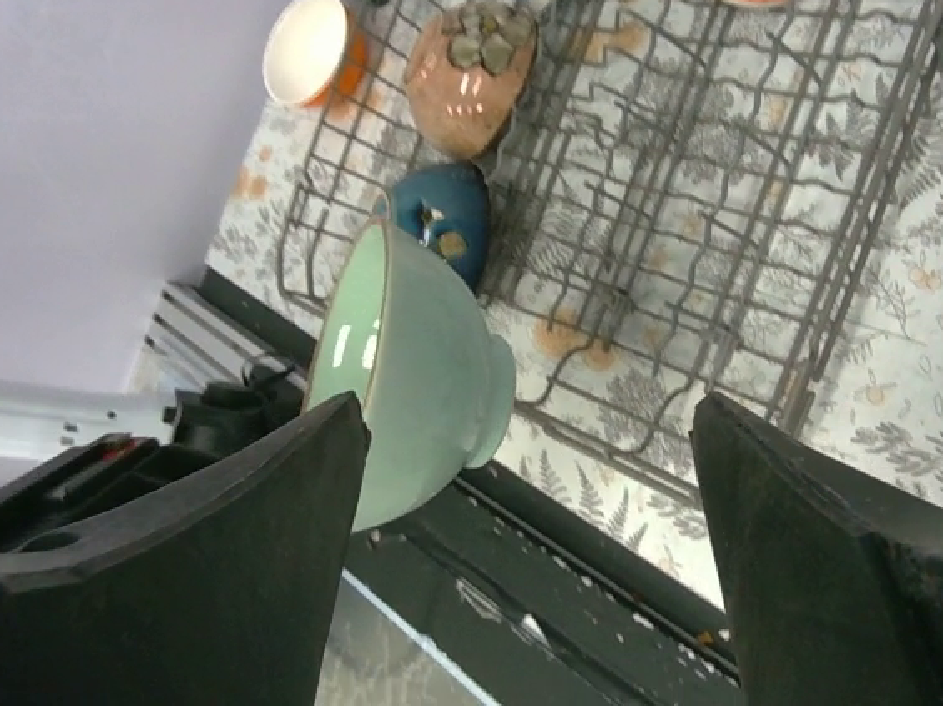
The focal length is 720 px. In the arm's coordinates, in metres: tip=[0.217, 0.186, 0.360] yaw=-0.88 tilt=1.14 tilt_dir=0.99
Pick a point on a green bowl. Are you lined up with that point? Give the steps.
Green bowl: at (408, 347)
Going straight down, the gripper lands at: (837, 428)
Error right in the picture: about -0.072 m
Error up in the picture: about 0.021 m
Picture right, in the arm's axes = (cos(yaw), sin(yaw)) = (cos(-0.88), sin(-0.88)) = (0.637, -0.771)
Picture up, in the arm's axes = (-sin(yaw), cos(yaw)) = (0.771, 0.637)
Move = error right * picture right + error up * picture up = -0.072 * (0.637, -0.771) + 0.021 * (0.771, 0.637) = (-0.030, 0.069) m
Target = tip + move = (0.217, 0.186) + (-0.030, 0.069) = (0.187, 0.255) m
Length of the move = sqrt((-0.030)^2 + 0.069^2) = 0.075 m
Lined up (within 0.02 m)? 0.075 >= 0.02, so no
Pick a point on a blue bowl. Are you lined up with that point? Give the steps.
Blue bowl: at (433, 201)
Going straight down, the gripper lands at: (837, 428)
Error right in the picture: about -0.245 m
Error up in the picture: about 0.164 m
Picture right, in the arm's axes = (cos(yaw), sin(yaw)) = (cos(-0.88), sin(-0.88)) = (0.637, -0.771)
Picture up, in the arm's axes = (-sin(yaw), cos(yaw)) = (0.771, 0.637)
Move = error right * picture right + error up * picture up = -0.245 * (0.637, -0.771) + 0.164 * (0.771, 0.637) = (-0.030, 0.293) m
Target = tip + move = (0.217, 0.186) + (-0.030, 0.293) = (0.187, 0.479) m
Length of the move = sqrt((-0.030)^2 + 0.293^2) = 0.295 m
Lined up (within 0.02 m)? 0.295 >= 0.02, so no
